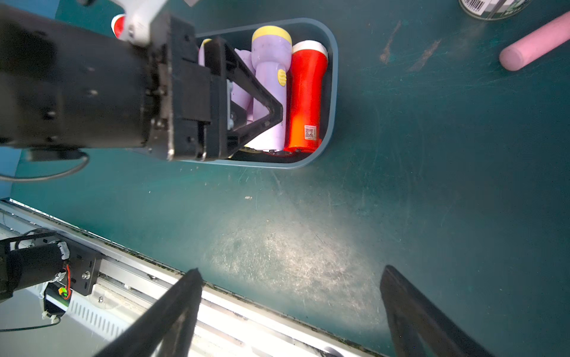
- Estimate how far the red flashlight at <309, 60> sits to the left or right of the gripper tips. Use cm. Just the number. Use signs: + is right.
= 2.7
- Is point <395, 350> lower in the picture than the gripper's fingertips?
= yes
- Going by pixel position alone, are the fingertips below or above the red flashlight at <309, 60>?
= below
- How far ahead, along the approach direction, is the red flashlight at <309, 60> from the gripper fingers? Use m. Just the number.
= 0.193
